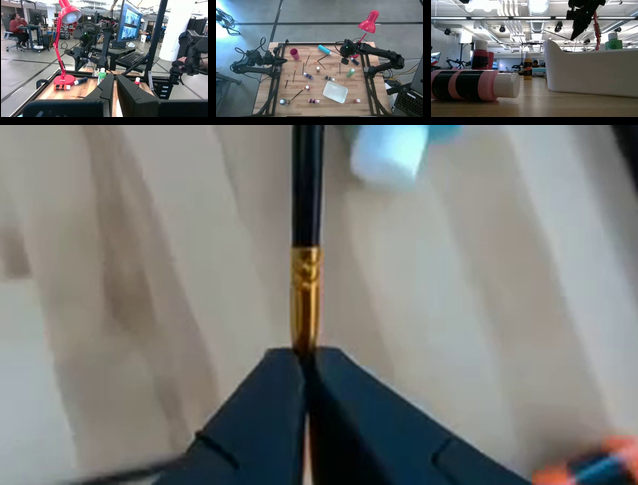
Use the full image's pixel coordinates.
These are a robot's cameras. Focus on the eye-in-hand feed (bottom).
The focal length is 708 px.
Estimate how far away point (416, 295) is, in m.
0.301
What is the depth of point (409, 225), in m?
0.307
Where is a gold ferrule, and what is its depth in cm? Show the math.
Location: (303, 277)
Opposite edges: (305, 247), (305, 351)
Size in pixels = 351 - 247 = 104 px
Real size ~ 1.5 cm
Depth = focal length * real size / size in pixels = 708 * 1.5 / 104 = 10.2 cm
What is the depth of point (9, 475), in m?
0.265
